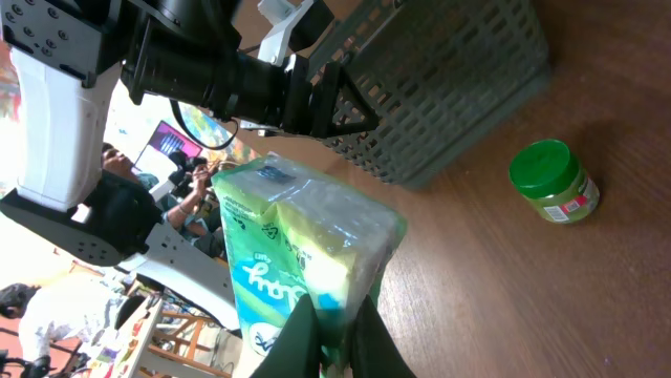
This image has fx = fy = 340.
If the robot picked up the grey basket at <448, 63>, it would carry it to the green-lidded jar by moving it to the right in the frame.
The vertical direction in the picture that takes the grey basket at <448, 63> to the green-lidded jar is down.
